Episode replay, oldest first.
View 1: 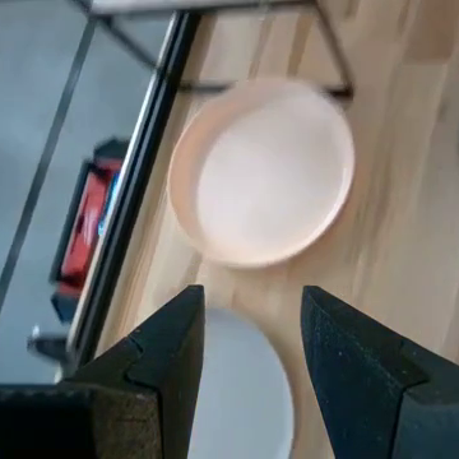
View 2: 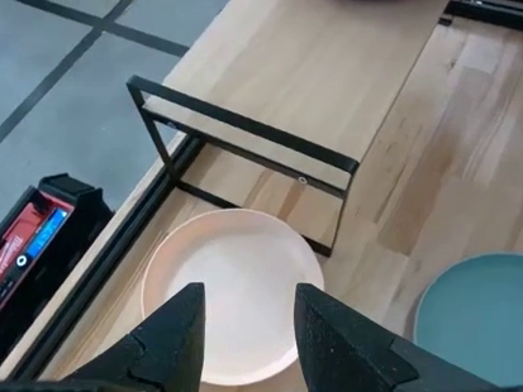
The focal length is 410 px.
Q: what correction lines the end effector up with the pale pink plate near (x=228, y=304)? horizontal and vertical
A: Left: 0 mm and down: 164 mm.
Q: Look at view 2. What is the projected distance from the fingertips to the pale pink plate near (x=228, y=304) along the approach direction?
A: 283 mm.
